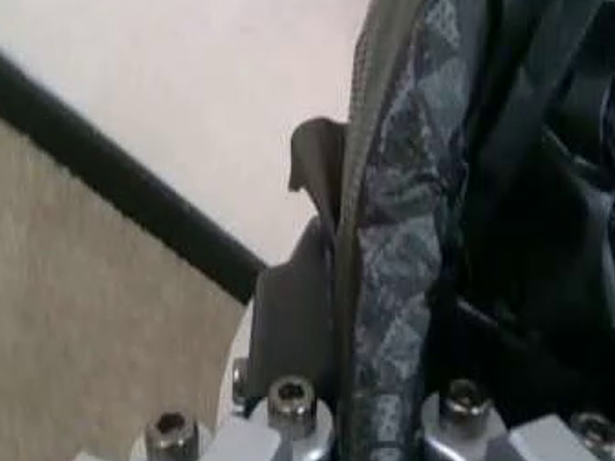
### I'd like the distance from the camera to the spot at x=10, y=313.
around 18.8 inches

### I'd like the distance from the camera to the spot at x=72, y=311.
around 20.4 inches

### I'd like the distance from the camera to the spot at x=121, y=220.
around 23.5 inches

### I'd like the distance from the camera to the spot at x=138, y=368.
around 21.4 inches

